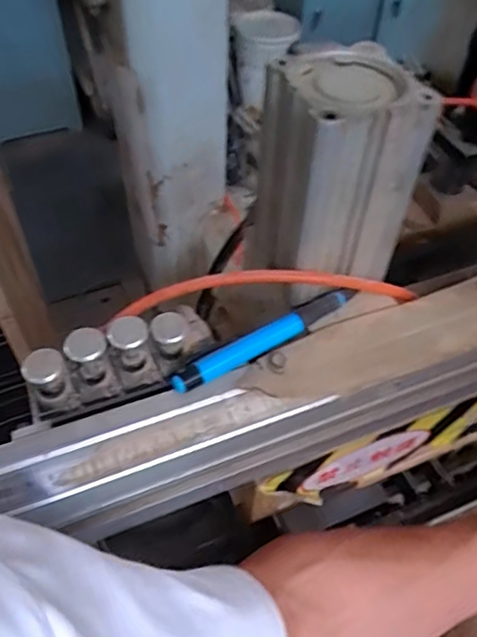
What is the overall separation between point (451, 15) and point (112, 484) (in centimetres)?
121.3

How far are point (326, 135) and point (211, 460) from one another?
0.176m

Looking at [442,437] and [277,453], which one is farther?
[442,437]

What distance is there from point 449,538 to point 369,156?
29.8cm

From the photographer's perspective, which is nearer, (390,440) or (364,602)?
(364,602)

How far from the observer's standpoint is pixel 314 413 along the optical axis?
0.304 metres

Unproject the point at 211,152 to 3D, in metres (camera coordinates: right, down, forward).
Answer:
(-0.042, -0.261, 0.854)

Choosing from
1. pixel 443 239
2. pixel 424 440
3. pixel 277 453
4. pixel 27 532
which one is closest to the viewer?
pixel 27 532

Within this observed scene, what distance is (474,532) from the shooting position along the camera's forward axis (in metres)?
0.415

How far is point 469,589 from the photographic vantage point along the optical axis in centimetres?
39.3

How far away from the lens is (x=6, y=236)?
0.722 m

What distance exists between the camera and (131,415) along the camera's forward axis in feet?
0.910

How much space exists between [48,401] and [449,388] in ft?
0.824

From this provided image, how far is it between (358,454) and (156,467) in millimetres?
168

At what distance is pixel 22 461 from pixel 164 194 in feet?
2.210

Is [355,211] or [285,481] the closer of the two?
[355,211]

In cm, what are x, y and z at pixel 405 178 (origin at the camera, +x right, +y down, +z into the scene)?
(8.4, -7.0, 27.0)

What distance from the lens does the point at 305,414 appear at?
30.0 centimetres

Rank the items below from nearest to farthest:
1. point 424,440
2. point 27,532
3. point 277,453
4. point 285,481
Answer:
point 27,532
point 277,453
point 285,481
point 424,440

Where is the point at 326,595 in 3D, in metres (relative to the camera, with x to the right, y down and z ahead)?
(0.054, 0.171, 0.339)

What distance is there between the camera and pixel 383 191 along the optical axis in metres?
0.276

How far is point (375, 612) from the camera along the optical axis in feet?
1.154

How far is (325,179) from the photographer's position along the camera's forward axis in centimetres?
25.9
